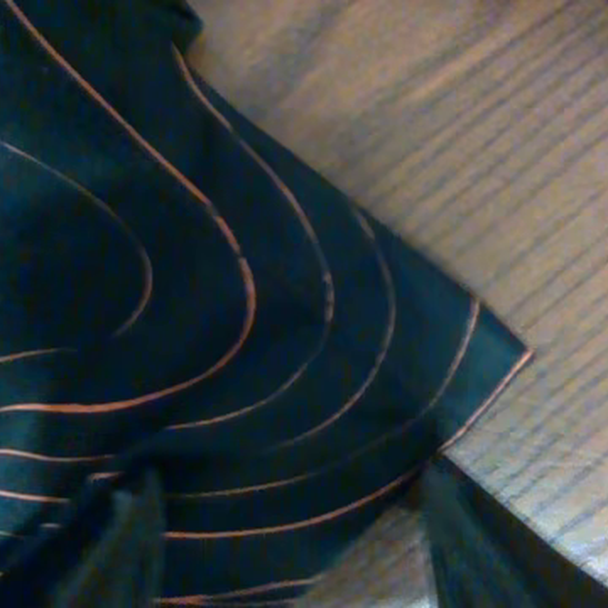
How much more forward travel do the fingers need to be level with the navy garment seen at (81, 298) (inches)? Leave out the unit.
0.4
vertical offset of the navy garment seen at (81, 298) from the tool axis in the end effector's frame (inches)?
1.3 up
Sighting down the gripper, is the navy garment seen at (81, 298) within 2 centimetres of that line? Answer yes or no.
no
